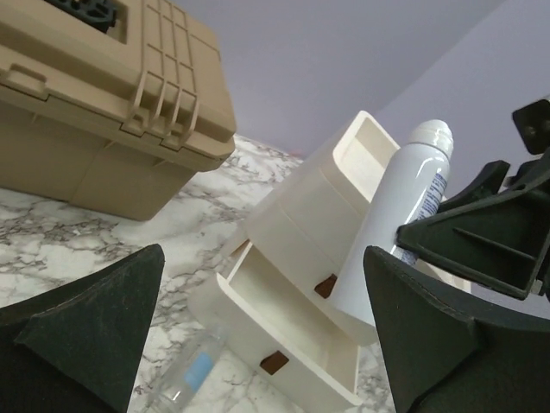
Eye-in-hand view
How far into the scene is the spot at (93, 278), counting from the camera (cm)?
10.5
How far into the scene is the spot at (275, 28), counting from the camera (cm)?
62.4
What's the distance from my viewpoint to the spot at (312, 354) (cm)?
54.1
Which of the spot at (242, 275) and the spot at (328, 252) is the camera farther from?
spot at (242, 275)
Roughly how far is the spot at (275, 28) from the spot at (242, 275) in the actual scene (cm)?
44.8
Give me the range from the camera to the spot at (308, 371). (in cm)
42.7
